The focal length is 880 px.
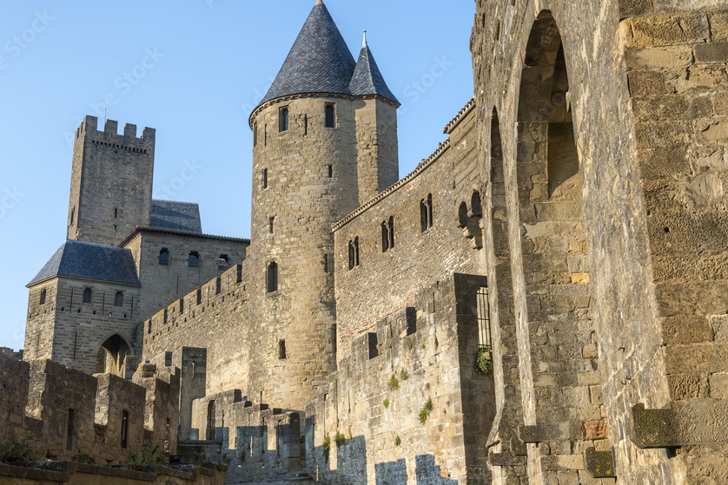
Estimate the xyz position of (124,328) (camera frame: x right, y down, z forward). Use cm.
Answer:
(-1087, 391, 3983)

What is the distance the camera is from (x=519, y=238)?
7876 mm

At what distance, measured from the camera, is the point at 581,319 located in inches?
301

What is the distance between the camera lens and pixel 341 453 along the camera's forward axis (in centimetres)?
1724

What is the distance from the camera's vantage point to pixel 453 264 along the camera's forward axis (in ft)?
70.5

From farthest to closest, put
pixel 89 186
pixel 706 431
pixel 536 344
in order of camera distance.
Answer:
pixel 89 186, pixel 536 344, pixel 706 431

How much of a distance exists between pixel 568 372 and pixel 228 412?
1635 cm

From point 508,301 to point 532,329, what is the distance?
149 centimetres

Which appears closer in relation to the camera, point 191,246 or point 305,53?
point 305,53

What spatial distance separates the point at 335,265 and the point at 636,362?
22984mm

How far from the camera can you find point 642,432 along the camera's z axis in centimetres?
374

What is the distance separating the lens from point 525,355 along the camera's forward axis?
7.73 m

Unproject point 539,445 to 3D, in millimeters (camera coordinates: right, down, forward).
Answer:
(1445, 1671, 7294)

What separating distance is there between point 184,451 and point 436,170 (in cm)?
949

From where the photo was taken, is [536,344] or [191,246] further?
[191,246]

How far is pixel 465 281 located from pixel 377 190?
14891 millimetres

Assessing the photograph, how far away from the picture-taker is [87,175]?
53758mm

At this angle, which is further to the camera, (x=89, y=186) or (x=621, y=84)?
(x=89, y=186)

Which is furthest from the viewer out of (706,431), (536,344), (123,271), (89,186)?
(89,186)

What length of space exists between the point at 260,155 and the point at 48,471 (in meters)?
21.1

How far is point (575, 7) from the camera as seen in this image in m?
5.18

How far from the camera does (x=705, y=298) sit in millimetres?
3879

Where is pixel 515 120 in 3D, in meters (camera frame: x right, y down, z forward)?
(1.32, -1.07, 7.76)
